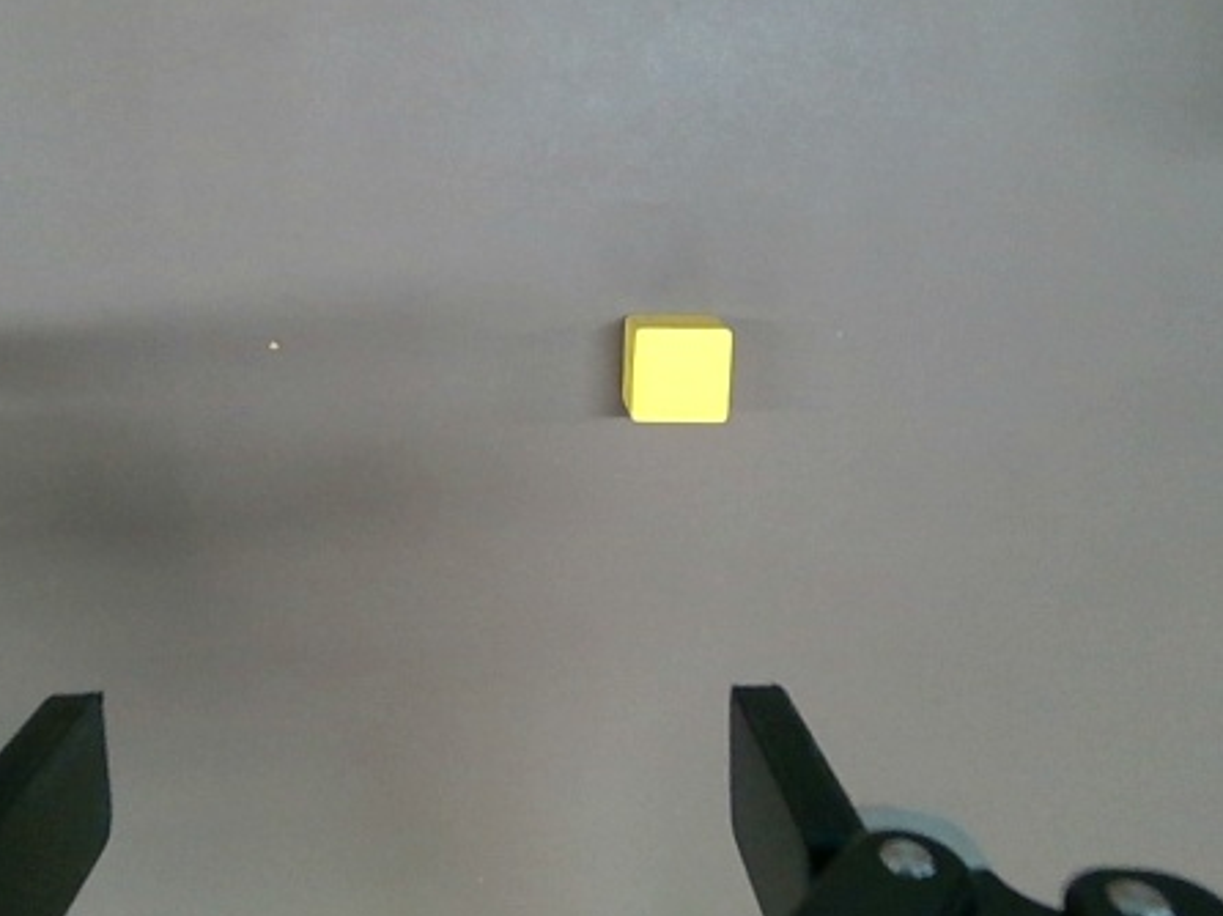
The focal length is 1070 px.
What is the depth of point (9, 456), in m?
0.612
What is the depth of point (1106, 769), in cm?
62.1
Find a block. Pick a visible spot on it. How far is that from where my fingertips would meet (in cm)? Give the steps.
Where the fingertips would meet: pixel (419, 708), depth ≈ 16.4 cm
Block: pixel (675, 368), depth ≈ 54.9 cm
Forward = object depth - fingertip depth = 54.9 - 16.4 = 38.5 cm
Right of the fingertips ≈ 10.7 cm
Down from the fingertips ≈ -3.6 cm
Total distance = √(forward² + right² + down²) = √(38.5² + 10.7² + (-3.6)²) = 40.1 cm
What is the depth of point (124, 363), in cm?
60.1
